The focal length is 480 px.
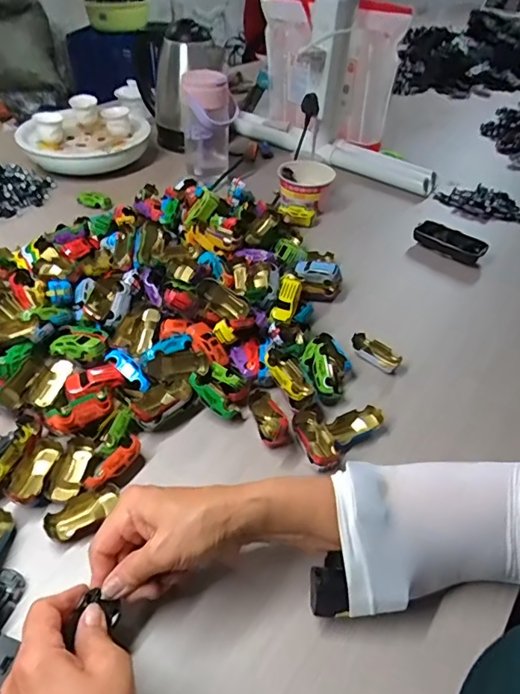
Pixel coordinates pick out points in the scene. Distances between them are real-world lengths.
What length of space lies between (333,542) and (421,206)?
0.656m

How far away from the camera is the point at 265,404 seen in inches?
20.08

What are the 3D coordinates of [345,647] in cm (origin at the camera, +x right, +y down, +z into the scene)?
(6.4, 22.3, 35.5)

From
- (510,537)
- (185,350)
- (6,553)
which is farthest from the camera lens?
(185,350)

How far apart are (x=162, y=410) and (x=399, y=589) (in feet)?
0.892

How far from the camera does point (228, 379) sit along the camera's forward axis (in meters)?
0.509

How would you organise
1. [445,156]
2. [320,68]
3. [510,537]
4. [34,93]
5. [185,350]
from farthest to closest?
1. [34,93]
2. [445,156]
3. [320,68]
4. [185,350]
5. [510,537]

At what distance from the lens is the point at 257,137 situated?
40.15 inches

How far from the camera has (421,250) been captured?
733 mm

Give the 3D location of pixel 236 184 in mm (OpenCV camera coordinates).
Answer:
(-39, -266, 782)

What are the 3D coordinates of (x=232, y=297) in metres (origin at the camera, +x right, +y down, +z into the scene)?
(-0.032, -0.057, 0.553)

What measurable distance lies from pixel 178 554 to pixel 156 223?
464mm

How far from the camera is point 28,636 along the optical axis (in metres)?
0.289

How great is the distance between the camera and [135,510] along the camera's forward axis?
347 millimetres

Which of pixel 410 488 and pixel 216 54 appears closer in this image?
pixel 410 488

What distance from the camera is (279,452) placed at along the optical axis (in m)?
0.485

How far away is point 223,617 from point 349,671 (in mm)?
101

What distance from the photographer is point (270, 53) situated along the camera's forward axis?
100.3 cm

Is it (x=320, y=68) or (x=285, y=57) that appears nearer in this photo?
(x=320, y=68)

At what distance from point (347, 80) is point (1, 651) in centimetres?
97.5

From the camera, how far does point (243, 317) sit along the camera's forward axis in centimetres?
53.9

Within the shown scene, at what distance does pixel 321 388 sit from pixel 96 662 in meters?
0.322

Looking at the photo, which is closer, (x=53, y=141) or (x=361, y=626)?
(x=361, y=626)
